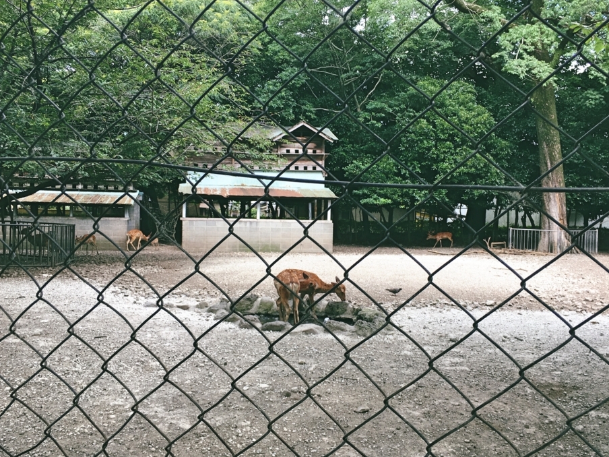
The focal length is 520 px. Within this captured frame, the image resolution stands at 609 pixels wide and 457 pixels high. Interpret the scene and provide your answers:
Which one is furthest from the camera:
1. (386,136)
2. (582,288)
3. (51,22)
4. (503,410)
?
(386,136)

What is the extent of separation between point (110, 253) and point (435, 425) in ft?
40.2

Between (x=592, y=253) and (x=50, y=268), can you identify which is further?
(x=592, y=253)

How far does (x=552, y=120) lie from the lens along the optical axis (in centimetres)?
1181

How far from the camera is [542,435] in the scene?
8.67 feet

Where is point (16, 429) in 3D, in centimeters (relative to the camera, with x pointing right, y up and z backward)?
(-140, -98, -255)

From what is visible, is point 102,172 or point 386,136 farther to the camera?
point 386,136

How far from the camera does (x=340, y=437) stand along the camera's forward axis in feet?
8.43

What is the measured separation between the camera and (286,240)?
1490 centimetres

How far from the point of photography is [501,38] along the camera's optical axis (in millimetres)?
12056

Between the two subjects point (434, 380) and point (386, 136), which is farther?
point (386, 136)

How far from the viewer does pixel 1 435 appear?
2472 mm

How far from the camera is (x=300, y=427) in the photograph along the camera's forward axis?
105 inches

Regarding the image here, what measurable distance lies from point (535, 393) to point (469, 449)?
3.62 feet

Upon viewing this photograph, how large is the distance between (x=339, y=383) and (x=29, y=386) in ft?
6.29

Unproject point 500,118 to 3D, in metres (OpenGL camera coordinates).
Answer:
(5.48, 3.08, -14.37)

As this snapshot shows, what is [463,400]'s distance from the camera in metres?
3.15

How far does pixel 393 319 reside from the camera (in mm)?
5710

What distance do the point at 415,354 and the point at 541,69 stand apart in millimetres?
9886

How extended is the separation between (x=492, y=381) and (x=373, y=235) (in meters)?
15.4

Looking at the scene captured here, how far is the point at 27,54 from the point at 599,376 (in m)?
6.06

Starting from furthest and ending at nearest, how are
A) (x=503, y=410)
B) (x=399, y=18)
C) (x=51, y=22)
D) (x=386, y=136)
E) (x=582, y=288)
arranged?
(x=386, y=136), (x=399, y=18), (x=582, y=288), (x=51, y=22), (x=503, y=410)

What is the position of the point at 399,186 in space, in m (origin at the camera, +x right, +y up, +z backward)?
(0.17, 0.08, -0.94)
